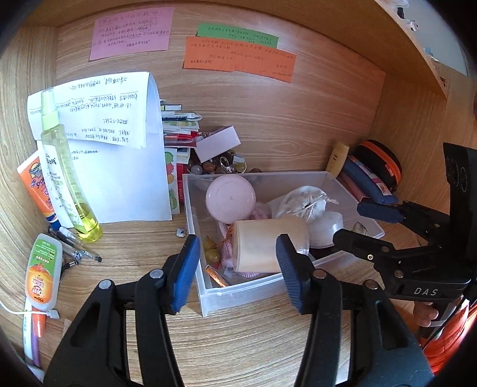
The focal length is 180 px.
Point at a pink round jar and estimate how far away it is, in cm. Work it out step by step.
Location: (231, 198)
Opposite edges: (205, 199), (255, 199)
Apparent span = 255 - 205 = 50 px
Real span ≈ 6.1 cm
Depth = focal length · real span / apparent span = 180 · 6.1 / 50 = 22.0 cm
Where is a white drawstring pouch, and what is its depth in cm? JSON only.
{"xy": [304, 205], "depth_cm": 24.2}
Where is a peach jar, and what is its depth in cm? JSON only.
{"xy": [262, 247], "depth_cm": 15.9}
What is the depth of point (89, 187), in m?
0.195
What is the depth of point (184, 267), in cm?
8.3
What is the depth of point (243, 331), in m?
0.156
